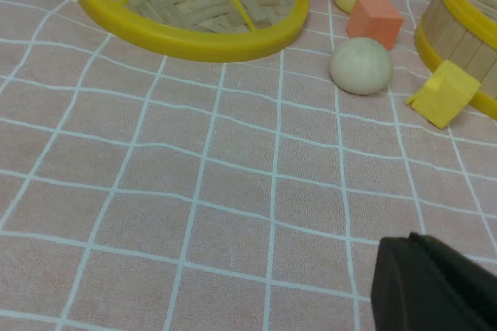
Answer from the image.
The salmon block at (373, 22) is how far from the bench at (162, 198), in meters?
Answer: 0.27 m
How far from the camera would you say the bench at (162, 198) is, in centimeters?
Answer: 26 cm
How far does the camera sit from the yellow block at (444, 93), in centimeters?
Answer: 35 cm
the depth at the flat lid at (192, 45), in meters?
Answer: 0.35 m
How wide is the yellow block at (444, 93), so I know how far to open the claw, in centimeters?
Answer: 5 cm
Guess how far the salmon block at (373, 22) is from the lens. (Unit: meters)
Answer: 0.40 m
